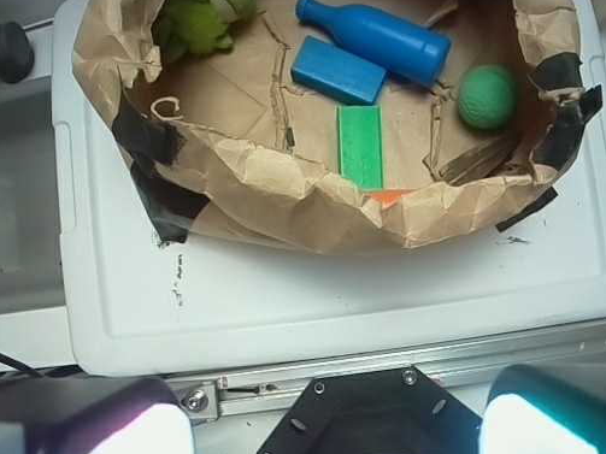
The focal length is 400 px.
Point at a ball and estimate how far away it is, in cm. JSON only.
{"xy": [487, 95], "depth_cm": 24.8}
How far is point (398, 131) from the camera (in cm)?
28.4
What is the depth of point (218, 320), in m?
0.28
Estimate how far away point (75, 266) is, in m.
0.28
